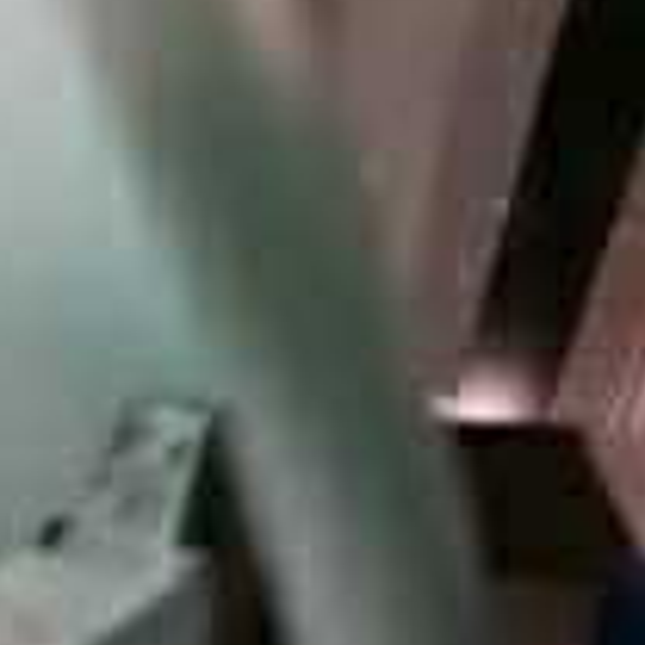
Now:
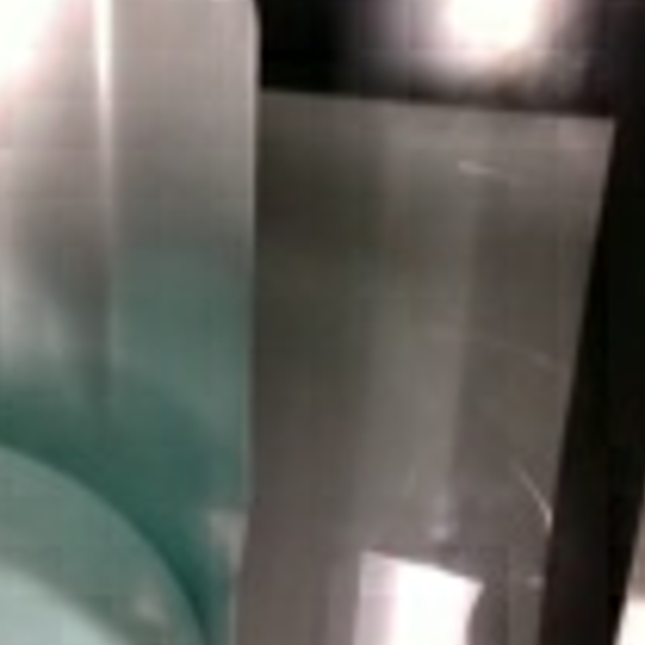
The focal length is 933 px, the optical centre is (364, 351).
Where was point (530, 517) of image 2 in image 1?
[487, 191]
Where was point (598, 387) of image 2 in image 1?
[601, 14]
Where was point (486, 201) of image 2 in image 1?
out of view
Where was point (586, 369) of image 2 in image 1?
out of view
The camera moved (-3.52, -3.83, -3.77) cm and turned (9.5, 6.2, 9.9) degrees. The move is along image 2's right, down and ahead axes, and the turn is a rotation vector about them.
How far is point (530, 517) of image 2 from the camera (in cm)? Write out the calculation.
Same point in image 1: (487, 191)
Lens distortion: small
With the camera's turn undone = (487, 191) rotated by (-9.5, -6.2, -9.9) degrees = (369, 338)
Parallax in y = 338 - 517 = -179 px
Pixels from centre = 338 - 351 = -13 px
Depth = (focal length * move down - pixels from centre * move ahead) / parallax = (933 * (-3.83) - (-13) * (-3.77)) / (-179) = (-3573.39 - 49.01) / (-179) = -3622.4 / (-179) = 20.2 cm
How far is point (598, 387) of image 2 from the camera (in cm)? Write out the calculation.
Same point in image 1: (601, 14)
Lens distortion: small
With the camera's turn undone = (601, 14) rotated by (-9.5, -6.2, -9.9) degrees = (444, 160)
Parallax in y = 160 - 387 = -227 px
Pixels from centre = 160 - 351 = -191 px
Depth = (focal length * move down - pixels from centre * move ahead) / parallax = (933 * (-3.83) - (-191) * (-3.77)) / (-227) = (-3573.39 - 720.07) / (-227) = -4293.46 / (-227) = 18.9 cm
